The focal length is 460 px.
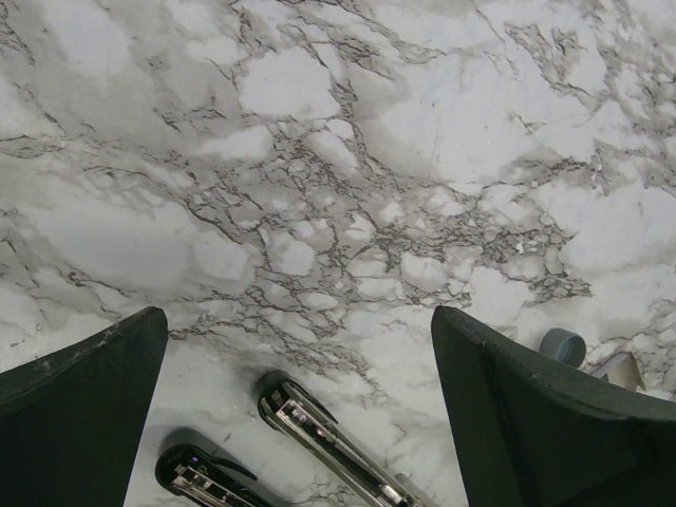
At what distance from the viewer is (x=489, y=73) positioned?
307 mm

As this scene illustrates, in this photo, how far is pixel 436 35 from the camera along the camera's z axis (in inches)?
11.33

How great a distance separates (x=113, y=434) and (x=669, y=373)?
1.631ft

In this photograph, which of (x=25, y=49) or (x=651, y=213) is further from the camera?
(x=651, y=213)

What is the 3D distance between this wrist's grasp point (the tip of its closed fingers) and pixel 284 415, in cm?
13.1

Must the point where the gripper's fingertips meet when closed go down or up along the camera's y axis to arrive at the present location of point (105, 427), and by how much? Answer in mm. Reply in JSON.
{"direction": "down", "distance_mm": 19}

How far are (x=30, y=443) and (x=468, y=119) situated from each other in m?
0.296

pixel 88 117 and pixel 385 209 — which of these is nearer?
pixel 88 117

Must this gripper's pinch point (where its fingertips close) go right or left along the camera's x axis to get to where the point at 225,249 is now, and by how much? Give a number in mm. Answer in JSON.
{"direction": "left", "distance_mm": 52}

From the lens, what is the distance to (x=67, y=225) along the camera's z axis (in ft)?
0.735

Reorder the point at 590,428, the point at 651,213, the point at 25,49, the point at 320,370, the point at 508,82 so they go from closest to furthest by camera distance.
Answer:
the point at 590,428 → the point at 25,49 → the point at 320,370 → the point at 508,82 → the point at 651,213

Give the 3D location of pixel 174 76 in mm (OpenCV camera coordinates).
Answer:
(-84, -91, 233)

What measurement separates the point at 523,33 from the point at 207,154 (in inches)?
8.98

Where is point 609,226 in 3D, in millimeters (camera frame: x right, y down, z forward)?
(220, -22, 375)

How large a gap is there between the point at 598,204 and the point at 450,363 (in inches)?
11.77

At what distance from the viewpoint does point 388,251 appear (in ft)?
0.977

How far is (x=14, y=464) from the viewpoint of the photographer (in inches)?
2.80

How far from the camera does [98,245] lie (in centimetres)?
23.1

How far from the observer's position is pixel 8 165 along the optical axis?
211 mm

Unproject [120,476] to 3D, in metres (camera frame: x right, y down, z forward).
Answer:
(-0.055, 0.057, 0.113)

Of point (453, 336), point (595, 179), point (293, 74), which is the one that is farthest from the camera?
point (595, 179)

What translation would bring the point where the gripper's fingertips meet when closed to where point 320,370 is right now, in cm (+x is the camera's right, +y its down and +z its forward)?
(0.1, 5.4, 14.3)

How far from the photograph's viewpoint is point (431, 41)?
0.942 feet

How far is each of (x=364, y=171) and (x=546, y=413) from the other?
0.219 meters

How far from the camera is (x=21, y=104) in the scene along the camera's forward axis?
20.9 centimetres

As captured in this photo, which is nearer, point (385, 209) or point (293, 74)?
point (293, 74)

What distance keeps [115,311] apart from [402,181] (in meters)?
0.186
